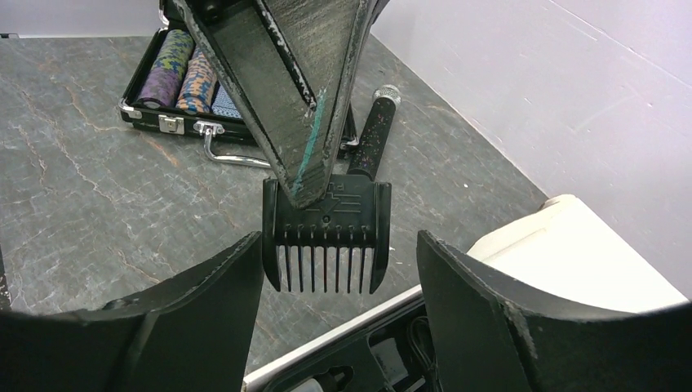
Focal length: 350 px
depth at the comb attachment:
13.2 centimeters
